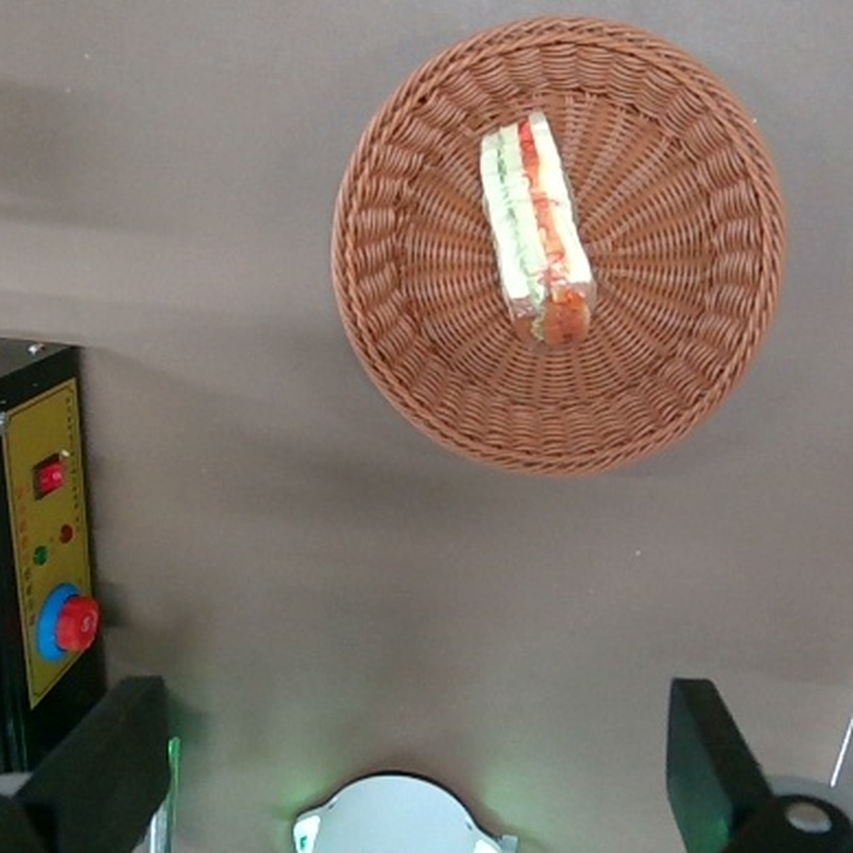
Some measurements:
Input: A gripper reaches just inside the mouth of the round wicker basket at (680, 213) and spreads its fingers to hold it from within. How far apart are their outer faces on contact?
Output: ~275 millimetres
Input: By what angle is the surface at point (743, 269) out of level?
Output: ~59°
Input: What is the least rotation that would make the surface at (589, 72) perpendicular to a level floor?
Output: ~34°
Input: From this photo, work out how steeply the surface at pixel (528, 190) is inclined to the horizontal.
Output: ~52°
